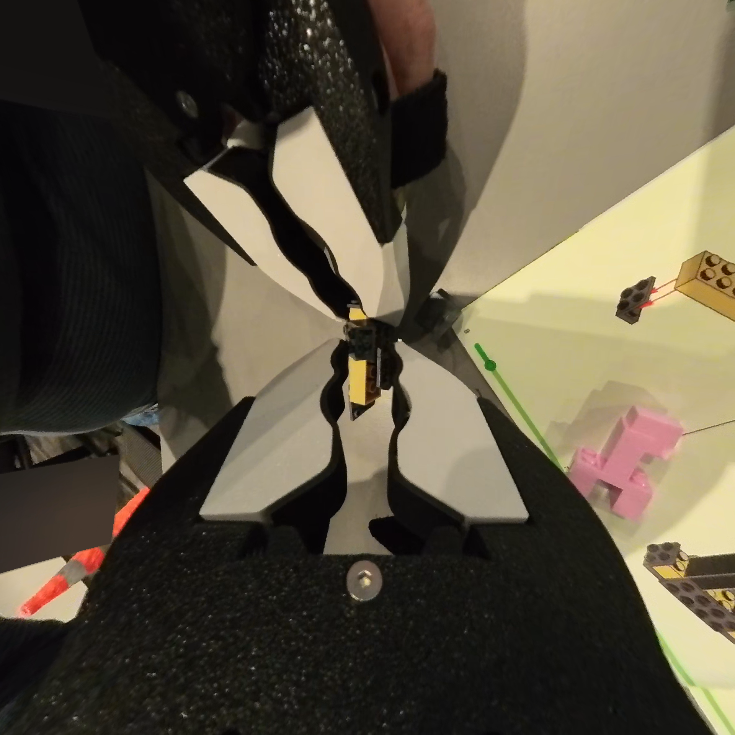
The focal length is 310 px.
Input: Of point 339,733 and point 715,107, which one is farther from the camera?
Output: The more distant is point 715,107.
Input: What's the depth to point 553,98?
Output: 10.8 centimeters or so.
Input: is point 279,431 nearer to camera compared to point 458,250
True or false?
Output: True
Input: what is distance of point 717,679 to the camera
Output: It's roughly 11.9 centimeters from the lens.
